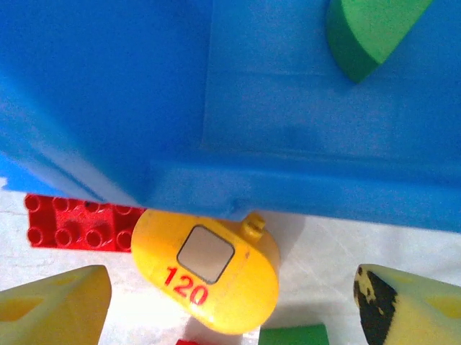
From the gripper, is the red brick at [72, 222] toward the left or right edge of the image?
left
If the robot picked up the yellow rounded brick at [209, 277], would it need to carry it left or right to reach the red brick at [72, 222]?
left
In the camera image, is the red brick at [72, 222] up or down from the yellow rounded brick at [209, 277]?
up
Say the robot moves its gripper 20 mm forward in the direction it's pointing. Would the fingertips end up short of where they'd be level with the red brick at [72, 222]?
yes
